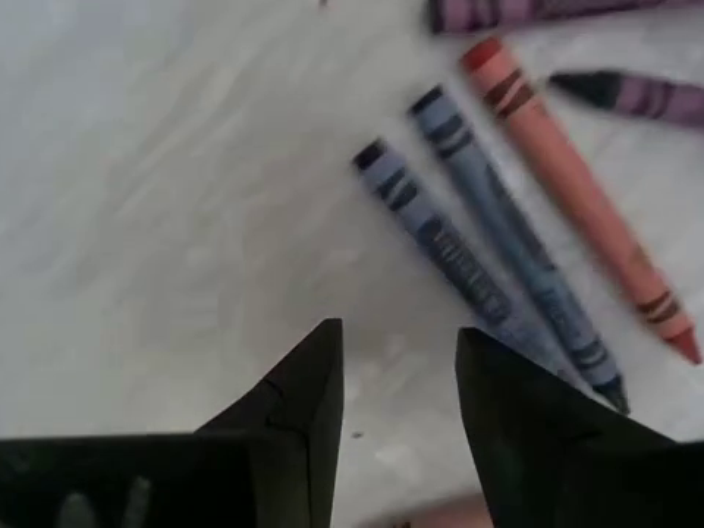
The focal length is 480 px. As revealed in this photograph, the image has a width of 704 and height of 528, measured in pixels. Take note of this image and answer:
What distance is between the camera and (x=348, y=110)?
11.4 centimetres

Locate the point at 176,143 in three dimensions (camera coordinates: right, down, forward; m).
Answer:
(-0.041, -0.028, 0.112)

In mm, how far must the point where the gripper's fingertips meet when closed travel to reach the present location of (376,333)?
18

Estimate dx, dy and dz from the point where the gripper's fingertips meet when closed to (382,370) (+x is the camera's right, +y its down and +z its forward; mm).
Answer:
(-4, 9, 19)

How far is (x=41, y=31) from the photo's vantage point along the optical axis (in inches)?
4.08

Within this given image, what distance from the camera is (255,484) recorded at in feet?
0.127

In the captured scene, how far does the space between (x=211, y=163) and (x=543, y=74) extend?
82 millimetres

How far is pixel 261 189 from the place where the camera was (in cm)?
11.6

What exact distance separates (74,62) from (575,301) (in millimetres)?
133

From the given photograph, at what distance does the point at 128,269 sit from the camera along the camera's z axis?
116 millimetres

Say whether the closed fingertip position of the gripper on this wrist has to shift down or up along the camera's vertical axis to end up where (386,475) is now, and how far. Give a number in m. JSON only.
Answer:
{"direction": "down", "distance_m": 0.041}

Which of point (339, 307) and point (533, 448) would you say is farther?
point (339, 307)

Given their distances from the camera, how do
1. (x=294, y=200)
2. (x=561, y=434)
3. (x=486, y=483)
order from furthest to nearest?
(x=294, y=200)
(x=486, y=483)
(x=561, y=434)

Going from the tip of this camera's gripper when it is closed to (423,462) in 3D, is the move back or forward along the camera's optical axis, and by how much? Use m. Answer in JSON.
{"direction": "forward", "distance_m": 0.025}

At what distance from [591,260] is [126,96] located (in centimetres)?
12.1

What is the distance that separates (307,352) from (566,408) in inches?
1.71

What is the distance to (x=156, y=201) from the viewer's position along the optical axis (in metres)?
0.114

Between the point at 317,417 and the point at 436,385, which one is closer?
the point at 317,417

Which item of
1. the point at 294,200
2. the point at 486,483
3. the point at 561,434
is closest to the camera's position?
the point at 561,434

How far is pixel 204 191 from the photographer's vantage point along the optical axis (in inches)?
4.50

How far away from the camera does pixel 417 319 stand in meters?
0.126

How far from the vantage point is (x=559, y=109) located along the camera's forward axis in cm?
11.7

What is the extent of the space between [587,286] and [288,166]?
0.086 m

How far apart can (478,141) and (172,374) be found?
96 millimetres

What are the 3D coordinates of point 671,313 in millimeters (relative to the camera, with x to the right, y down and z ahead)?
(85, 13, 124)

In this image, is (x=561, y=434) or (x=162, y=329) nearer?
(x=561, y=434)

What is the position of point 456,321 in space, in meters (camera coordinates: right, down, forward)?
(0.028, 0.015, 0.126)
